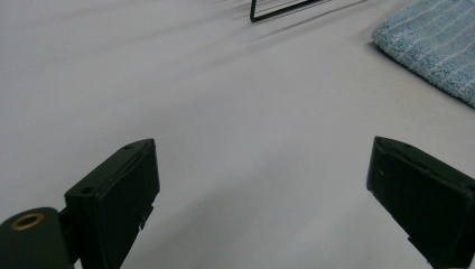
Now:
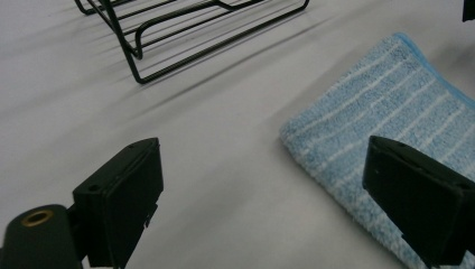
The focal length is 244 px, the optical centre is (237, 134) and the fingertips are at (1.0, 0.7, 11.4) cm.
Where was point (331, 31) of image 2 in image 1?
out of view
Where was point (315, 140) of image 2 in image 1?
[401, 34]
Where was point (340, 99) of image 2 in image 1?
[419, 8]
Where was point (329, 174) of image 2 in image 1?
[414, 52]
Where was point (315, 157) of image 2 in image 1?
[403, 42]
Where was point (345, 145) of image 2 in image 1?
[422, 36]
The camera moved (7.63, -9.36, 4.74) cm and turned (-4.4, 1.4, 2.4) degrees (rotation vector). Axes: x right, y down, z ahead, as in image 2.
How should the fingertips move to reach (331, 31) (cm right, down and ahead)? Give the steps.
Match in image 1: out of view, so can't triangulate
Estimated depth ~ 25.0 cm
Right of the camera = (x - centre x) * depth / focal length = (331 - 237) * 25.0 / 244 = 9.6 cm
Down from the camera = (y - centre y) * depth / focal length = (31 - 134) * 25.0 / 244 = -10.6 cm
Offset = (right, down, depth) - fingertips = (9.6, -10.6, 25.0) - (1.0, 0.7, 11.4) = (8.6, -11.3, 13.6) cm
If I closed now, would that point be between the fingertips? no
